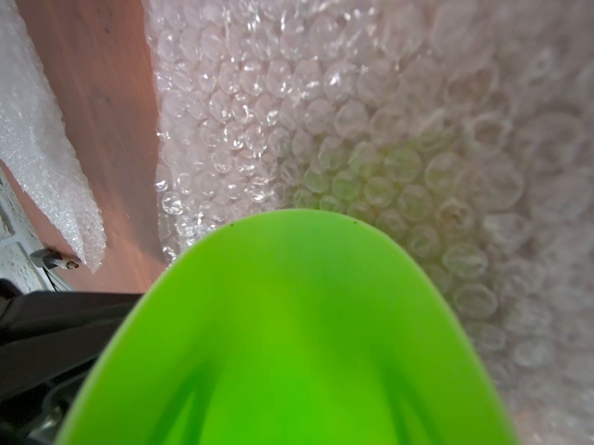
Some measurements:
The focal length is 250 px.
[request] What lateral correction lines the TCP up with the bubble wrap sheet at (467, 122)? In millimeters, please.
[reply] It's 41 mm to the right.
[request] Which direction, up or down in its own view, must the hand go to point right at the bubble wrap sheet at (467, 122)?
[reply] Up, toward the bubble wrap sheet at (467, 122).
